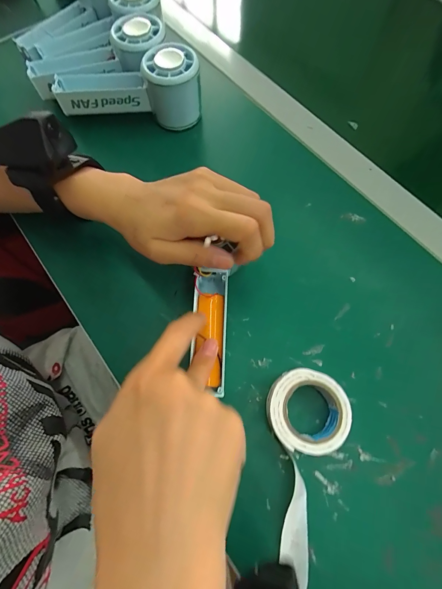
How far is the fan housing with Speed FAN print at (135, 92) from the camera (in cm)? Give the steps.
Opposite edges: (52, 86), (200, 86)
Physical size ~ 15.7 cm
Size in pixels = 200 - 52 = 148 px
Focal length ~ 290 px
Distance from the camera = focal length * physical size / size in pixels = 290 * 15.7 / 148 = 30.8 cm
